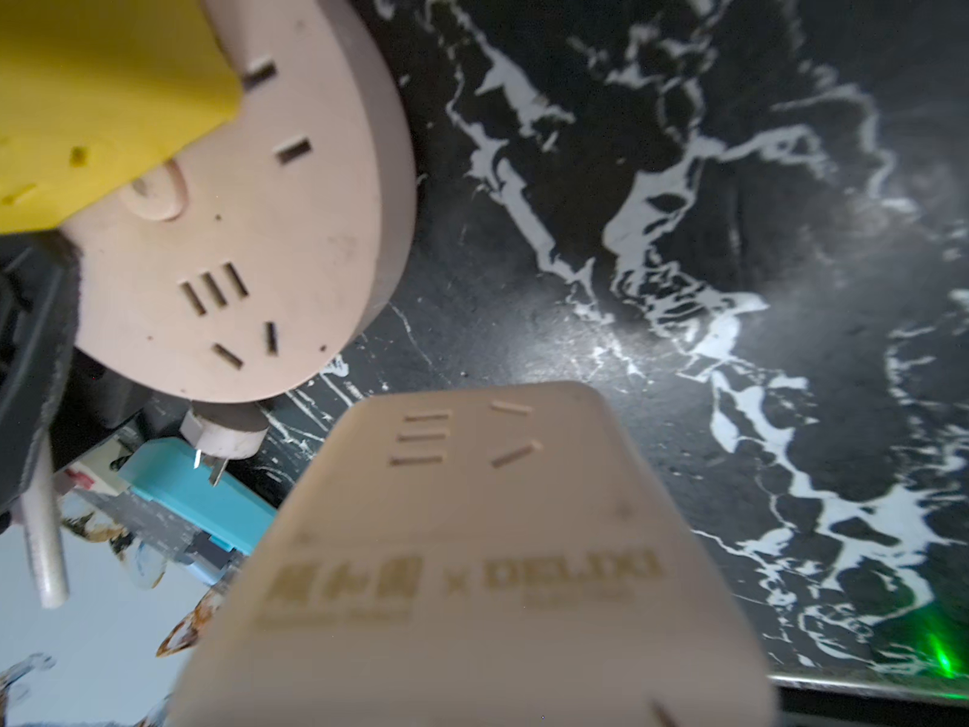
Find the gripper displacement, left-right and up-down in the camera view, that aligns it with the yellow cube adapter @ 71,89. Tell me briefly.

Just 62 millimeters left and 95 millimeters up.

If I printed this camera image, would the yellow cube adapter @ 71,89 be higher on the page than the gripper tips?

Yes.

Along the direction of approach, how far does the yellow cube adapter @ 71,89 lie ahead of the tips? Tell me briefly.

The yellow cube adapter @ 71,89: 7 millimeters.

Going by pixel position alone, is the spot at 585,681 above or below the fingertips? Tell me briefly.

The spot at 585,681 appears below the fingertips in the image.

